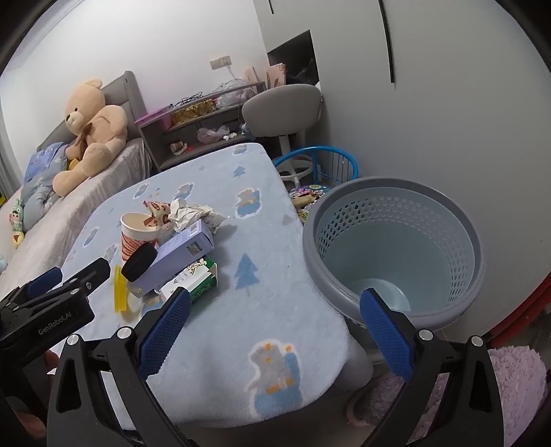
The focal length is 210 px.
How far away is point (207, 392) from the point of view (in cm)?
16.0

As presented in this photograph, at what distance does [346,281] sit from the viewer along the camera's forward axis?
454mm

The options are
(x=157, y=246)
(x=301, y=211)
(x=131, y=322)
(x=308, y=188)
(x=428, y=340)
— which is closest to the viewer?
(x=428, y=340)

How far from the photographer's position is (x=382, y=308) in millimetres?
87

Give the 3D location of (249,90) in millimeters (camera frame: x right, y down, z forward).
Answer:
(-196, -1023, 1292)

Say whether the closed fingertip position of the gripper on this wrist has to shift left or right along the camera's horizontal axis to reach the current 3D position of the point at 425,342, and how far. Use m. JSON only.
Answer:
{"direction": "right", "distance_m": 0.057}

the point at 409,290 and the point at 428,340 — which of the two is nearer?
the point at 428,340

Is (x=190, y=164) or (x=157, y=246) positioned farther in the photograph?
(x=190, y=164)

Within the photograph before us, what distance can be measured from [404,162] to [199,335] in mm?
599

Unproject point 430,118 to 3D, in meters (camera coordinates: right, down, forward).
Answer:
(0.339, -0.247, 0.321)

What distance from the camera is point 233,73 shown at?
1.397 meters

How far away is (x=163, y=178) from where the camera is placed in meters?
0.588

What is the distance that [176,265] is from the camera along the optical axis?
0.257 m

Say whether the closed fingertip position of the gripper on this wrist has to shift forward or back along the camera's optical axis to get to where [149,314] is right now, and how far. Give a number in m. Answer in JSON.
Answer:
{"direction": "back", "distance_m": 0.051}

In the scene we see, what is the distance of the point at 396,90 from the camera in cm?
38.3

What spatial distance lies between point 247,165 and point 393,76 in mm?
454

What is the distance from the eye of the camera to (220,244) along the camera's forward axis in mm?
317

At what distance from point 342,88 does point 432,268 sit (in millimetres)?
677

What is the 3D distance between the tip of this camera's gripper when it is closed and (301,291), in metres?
0.113

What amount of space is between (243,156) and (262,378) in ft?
1.730

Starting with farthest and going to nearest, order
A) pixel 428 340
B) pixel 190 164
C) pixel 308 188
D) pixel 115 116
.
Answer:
pixel 115 116
pixel 308 188
pixel 190 164
pixel 428 340

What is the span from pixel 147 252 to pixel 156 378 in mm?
165

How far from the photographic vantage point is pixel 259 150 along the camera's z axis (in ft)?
1.860

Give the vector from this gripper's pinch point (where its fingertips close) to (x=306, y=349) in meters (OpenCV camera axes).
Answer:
(0.029, 0.080, 0.054)

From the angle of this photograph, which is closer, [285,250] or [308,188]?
[285,250]

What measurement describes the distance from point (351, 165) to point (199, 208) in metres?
0.593

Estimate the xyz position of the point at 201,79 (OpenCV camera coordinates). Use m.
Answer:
(-0.626, -1.273, 1.366)
